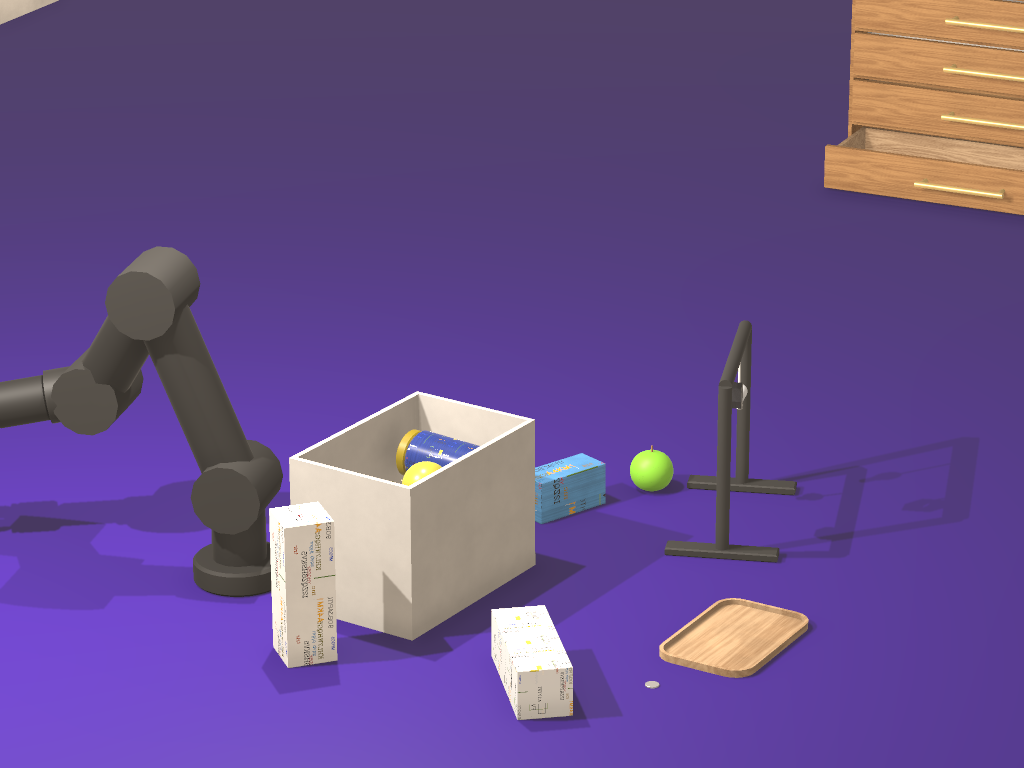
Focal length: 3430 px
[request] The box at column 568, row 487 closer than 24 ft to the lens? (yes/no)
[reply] Yes.
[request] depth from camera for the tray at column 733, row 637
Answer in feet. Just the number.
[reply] 15.1
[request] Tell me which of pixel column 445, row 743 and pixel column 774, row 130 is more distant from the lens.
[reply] pixel column 774, row 130
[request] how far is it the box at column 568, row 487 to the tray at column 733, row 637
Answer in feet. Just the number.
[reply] 1.6
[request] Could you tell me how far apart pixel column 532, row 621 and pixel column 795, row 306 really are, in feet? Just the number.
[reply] 4.9
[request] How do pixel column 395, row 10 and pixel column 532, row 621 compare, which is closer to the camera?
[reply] pixel column 532, row 621
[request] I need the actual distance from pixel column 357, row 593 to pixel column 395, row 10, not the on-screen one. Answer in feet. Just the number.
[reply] 10.8
